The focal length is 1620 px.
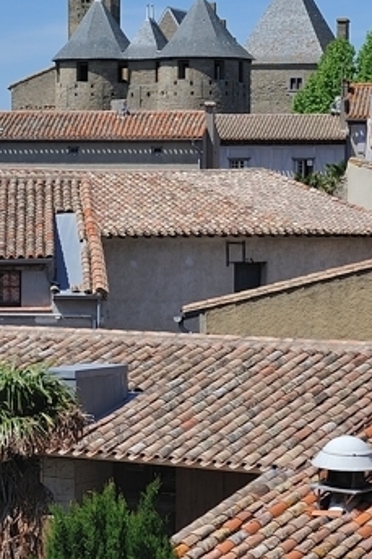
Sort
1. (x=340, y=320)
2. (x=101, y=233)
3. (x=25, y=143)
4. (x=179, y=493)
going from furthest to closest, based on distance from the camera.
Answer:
(x=25, y=143), (x=101, y=233), (x=340, y=320), (x=179, y=493)

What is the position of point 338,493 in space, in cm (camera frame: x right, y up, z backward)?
(152, -212, -1609)

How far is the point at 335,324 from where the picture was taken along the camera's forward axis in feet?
84.4

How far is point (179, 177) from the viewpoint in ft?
127

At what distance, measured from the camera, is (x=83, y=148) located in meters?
74.7

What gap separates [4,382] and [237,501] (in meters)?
3.42

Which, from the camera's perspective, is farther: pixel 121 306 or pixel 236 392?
pixel 121 306

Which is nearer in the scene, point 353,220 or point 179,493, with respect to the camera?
point 179,493

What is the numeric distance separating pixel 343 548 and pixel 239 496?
1.72 metres

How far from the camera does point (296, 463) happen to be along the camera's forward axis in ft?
56.7

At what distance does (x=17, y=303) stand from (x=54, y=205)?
2.93 m

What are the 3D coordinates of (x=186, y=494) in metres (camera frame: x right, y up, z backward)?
(0.00, -2.47, -18.55)

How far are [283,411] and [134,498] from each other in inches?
81.3

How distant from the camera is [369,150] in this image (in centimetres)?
7468

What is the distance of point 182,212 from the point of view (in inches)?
1419

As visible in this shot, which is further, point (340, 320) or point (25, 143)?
point (25, 143)

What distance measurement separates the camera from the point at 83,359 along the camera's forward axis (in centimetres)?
2114

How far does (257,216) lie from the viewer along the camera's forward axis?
36153mm

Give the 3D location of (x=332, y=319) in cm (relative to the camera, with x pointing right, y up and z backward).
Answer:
(232, -63, -2571)

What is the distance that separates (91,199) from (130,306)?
257 centimetres

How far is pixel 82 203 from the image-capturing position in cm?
3207

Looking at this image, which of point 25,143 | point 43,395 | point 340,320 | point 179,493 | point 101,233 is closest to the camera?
point 43,395

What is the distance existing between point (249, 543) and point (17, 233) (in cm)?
1555
